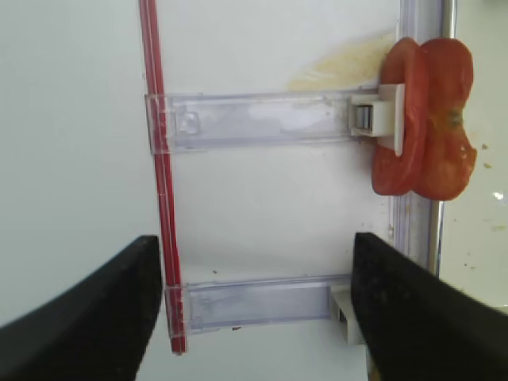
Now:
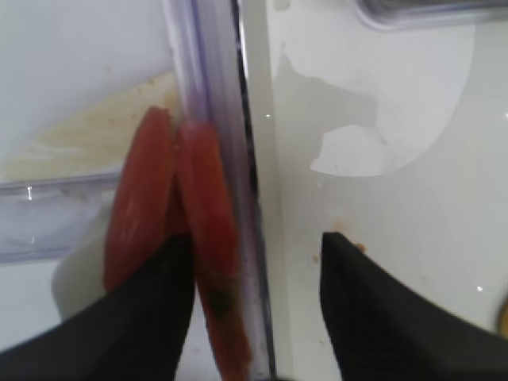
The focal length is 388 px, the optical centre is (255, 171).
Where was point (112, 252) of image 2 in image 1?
[408, 88]
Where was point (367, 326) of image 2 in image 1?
on the gripper
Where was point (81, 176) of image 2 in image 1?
[331, 91]
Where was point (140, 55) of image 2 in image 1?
[378, 23]
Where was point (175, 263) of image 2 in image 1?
on the gripper
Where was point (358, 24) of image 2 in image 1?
[489, 13]
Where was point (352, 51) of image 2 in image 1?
[485, 26]
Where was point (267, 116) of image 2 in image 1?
hidden
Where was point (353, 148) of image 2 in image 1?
[483, 81]
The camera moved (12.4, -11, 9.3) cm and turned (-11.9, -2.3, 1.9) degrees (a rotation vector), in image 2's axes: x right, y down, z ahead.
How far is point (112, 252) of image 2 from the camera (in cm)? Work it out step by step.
Same point in image 1: (408, 88)
Lens distortion: small
Without the rotation = (408, 88) rotated by (11.9, 2.3, -1.9) degrees = (434, -10)
Shift in x = 434 - 112 = 322 px
Pixels from centre = 434 - 255 = 179 px
Depth = (focal length * move right - pixels from centre * move ahead) / shift = (388 * 12.4 - 179 * 9.3) / 322 = (4811.2 - 1664.7) / 322 = 3146.5 / 322 = 9.8 cm
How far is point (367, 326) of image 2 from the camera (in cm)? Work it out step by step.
Same point in image 1: it moves with the camera, so can't triangulate
Depth: about 8.0 cm
